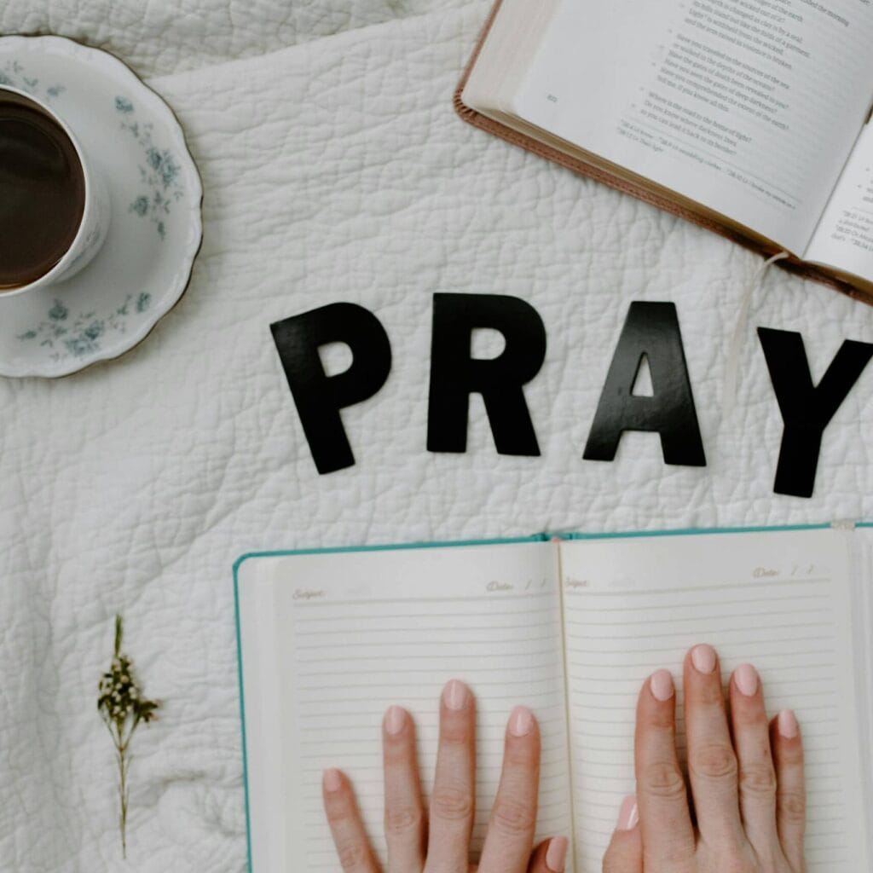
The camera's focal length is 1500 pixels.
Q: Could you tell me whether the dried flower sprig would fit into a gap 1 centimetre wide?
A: No.
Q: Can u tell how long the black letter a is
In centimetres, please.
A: 7.0
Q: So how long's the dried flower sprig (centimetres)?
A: 10.6
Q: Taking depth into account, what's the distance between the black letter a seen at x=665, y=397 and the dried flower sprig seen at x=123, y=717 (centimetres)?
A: 27.5
